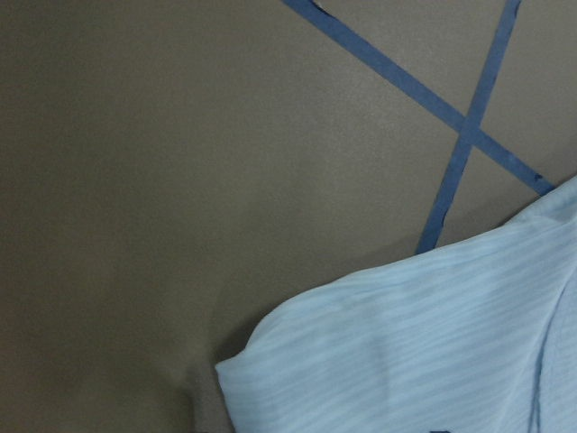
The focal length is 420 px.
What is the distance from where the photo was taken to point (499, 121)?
21.2cm

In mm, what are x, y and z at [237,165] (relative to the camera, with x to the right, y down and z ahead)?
(-20, -21, 161)

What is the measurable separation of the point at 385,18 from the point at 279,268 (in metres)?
0.122

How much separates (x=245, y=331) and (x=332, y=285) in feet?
0.124

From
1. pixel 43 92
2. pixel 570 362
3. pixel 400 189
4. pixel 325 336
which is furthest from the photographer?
pixel 570 362

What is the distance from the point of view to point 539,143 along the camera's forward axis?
222mm

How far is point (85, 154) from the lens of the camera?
14.1 cm

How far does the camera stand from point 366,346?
0.167m

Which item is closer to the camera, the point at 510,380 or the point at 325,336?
the point at 325,336

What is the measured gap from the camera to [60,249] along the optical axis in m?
0.136

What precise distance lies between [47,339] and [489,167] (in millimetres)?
202

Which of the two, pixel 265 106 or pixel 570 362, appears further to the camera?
pixel 570 362

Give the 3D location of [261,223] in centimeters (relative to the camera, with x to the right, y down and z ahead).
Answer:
(-1.1, 0.2, 16.3)

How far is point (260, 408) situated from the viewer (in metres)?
0.149

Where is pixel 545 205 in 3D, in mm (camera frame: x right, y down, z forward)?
(130, -7, 211)

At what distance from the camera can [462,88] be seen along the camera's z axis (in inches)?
8.04

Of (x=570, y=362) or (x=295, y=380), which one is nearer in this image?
(x=295, y=380)

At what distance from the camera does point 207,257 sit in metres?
0.154

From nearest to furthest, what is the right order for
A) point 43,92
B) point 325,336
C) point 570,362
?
point 43,92 < point 325,336 < point 570,362

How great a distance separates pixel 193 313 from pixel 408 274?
0.089 metres

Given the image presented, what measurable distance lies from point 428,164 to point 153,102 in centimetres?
12.3

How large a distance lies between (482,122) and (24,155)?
0.197 metres

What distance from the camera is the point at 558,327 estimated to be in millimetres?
209
